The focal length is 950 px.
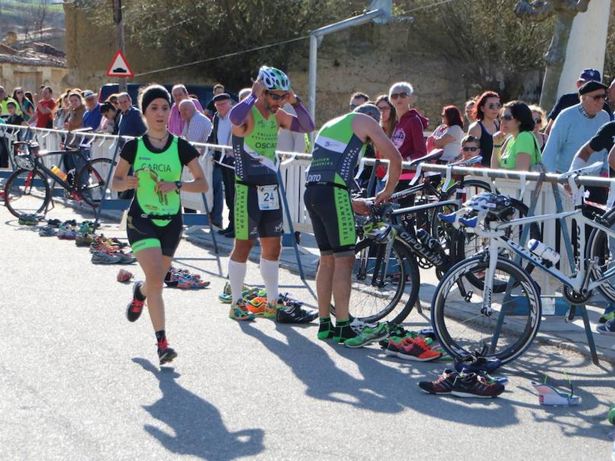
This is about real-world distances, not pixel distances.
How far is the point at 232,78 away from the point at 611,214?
88.5 ft

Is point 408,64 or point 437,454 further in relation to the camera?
point 408,64

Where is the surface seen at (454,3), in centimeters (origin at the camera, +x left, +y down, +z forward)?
(-518, -800, 3350)

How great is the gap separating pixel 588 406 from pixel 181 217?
2959 millimetres

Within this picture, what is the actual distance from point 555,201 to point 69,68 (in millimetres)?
29890

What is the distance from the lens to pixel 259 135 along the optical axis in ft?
26.6

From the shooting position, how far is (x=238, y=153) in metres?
8.18

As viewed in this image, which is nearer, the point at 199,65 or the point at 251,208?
the point at 251,208

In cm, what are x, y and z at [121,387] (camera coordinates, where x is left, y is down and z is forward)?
(117, 98, 596)

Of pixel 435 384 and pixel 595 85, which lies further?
pixel 595 85

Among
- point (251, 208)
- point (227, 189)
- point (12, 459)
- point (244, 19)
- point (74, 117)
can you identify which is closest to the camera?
point (12, 459)

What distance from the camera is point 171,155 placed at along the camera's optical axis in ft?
22.1

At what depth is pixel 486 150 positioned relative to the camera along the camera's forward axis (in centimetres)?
1048

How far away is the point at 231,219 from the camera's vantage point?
1226 cm

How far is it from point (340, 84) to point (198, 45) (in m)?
5.63

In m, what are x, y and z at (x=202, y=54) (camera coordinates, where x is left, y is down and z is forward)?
(3.58, -5.98, 32.34)

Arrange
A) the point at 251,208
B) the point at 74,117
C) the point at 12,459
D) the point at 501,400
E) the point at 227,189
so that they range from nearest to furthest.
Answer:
the point at 12,459, the point at 501,400, the point at 251,208, the point at 227,189, the point at 74,117

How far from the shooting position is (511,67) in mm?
33111

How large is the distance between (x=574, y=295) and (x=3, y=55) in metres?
41.8

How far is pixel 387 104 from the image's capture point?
406 inches

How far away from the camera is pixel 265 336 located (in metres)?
7.52

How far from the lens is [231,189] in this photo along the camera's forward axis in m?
12.6

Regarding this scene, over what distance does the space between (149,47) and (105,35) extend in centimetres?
190
